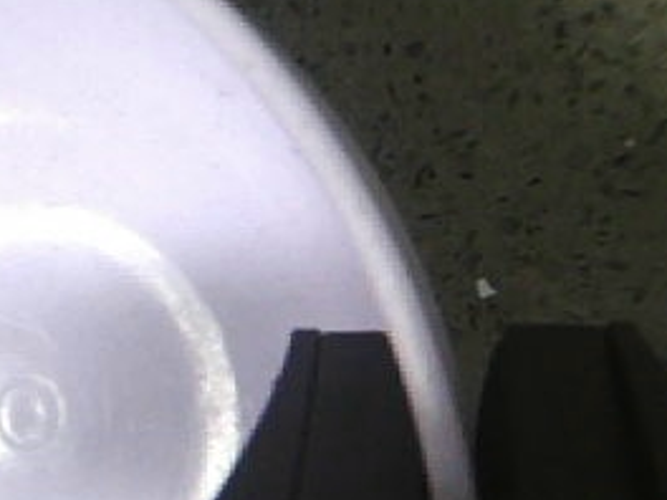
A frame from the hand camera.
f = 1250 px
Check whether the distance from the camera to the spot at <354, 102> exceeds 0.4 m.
no
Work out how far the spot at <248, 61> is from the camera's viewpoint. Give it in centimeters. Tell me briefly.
The camera is separated from the spot at <248, 61> by 12.0 cm.
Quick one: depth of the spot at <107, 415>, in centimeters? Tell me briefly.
From the viewpoint of this photo, the spot at <107, 415> is 15.9 cm away.
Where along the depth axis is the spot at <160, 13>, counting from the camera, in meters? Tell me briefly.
The distance from the camera to the spot at <160, 13> is 0.132 m.
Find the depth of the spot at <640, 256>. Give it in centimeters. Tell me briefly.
Measured from the camera, the spot at <640, 256> is 18.7 cm away.
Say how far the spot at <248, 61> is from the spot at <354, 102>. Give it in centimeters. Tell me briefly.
Taking depth into account, the spot at <248, 61> and the spot at <354, 102> are 6.8 cm apart.
